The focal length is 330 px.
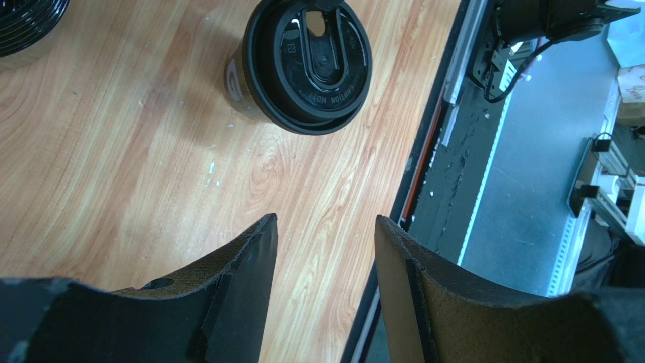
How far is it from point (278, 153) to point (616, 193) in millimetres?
945

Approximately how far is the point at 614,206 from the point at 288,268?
0.85m

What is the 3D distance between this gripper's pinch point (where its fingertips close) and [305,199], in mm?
171

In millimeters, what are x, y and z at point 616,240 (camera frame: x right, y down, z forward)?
(817, 157, 915)

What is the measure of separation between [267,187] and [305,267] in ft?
0.31

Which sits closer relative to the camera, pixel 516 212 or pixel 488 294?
pixel 488 294

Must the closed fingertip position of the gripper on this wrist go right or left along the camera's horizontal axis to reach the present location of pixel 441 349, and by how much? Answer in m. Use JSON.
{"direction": "right", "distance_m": 0.023}

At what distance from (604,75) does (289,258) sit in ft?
2.71

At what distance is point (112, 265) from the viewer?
9.22 inches

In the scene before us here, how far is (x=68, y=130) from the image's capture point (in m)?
0.21

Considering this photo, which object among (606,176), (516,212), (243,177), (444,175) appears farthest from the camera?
(606,176)

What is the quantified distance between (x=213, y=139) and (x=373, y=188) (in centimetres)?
18.3

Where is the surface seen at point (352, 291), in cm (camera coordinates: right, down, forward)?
(2.9, 12.0, 36.8)

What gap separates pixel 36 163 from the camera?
20.4cm

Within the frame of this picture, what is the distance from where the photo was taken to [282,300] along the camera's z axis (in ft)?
1.04

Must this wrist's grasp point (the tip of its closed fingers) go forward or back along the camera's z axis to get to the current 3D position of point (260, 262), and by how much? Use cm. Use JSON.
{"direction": "back", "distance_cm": 3.6}

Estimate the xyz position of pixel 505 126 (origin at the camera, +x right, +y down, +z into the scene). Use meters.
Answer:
(0.275, -0.090, 0.502)

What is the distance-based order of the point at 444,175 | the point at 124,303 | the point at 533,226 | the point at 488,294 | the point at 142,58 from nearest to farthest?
1. the point at 124,303
2. the point at 488,294
3. the point at 142,58
4. the point at 444,175
5. the point at 533,226

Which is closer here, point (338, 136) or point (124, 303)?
point (124, 303)

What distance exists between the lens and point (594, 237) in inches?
32.70

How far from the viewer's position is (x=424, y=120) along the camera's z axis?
406 millimetres

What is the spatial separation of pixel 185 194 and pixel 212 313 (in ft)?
0.69

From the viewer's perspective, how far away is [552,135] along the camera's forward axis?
59.9 cm

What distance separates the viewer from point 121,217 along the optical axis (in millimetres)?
234

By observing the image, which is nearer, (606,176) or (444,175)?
(444,175)

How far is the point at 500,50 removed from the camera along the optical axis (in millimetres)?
455

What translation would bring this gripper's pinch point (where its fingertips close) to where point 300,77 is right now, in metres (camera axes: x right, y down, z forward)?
(-0.014, -0.079, 0.034)
